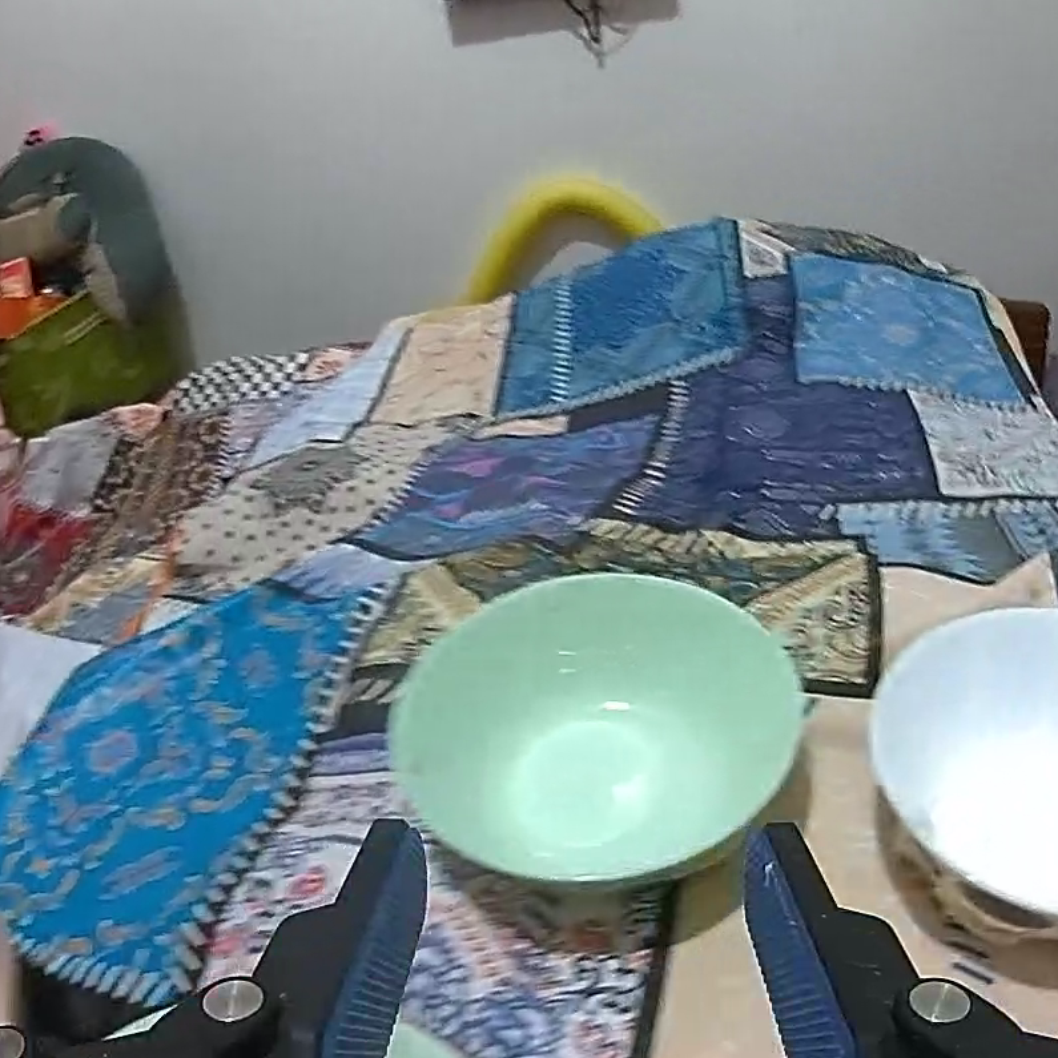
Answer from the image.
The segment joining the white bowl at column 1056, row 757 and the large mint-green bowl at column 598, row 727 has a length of 7.2 in.
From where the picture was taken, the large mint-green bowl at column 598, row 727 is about 13.0 in away.
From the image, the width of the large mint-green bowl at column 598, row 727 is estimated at 5.5 in.
